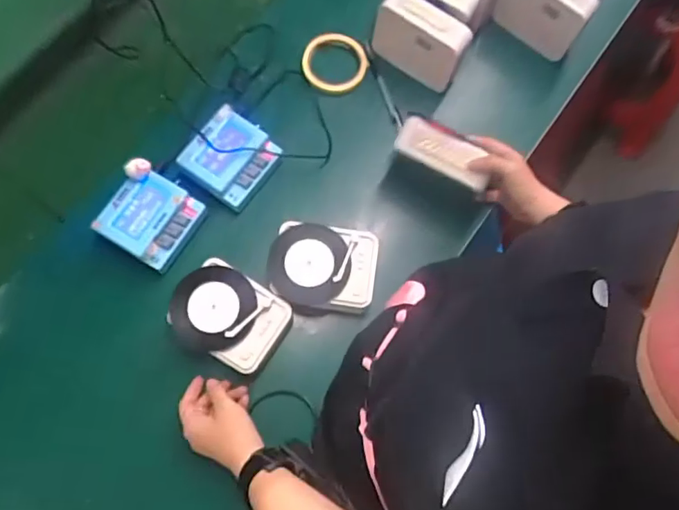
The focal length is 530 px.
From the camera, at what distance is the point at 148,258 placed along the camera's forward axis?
0.65 meters

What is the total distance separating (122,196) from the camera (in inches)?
26.14

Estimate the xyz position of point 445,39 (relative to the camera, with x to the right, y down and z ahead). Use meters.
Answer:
(0.139, -0.280, 0.688)

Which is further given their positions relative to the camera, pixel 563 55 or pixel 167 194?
pixel 563 55

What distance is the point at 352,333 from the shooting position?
67.0 centimetres

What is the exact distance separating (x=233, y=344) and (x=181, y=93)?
0.35 meters

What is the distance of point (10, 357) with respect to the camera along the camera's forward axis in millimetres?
733

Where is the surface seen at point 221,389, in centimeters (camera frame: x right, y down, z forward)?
(-13.7, 15.6, 61.3)

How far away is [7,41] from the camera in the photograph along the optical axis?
77.4cm

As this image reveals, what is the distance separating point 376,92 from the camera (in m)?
0.77

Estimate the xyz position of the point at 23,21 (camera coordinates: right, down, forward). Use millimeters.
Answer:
(-454, -336, 759)

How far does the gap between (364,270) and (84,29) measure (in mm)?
527

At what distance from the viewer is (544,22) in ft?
2.43

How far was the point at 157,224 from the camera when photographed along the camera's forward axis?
2.116 ft

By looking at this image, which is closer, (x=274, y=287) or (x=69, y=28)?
(x=274, y=287)

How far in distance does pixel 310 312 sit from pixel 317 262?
69 mm

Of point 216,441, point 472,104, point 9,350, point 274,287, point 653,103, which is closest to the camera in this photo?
point 216,441

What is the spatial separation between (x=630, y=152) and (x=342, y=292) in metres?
1.21

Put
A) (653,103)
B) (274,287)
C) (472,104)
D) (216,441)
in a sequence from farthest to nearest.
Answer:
(653,103), (472,104), (274,287), (216,441)

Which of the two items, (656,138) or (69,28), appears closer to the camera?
(69,28)

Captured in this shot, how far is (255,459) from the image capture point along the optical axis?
52.9 centimetres

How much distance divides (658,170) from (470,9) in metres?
1.10

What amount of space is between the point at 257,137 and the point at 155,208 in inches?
6.26
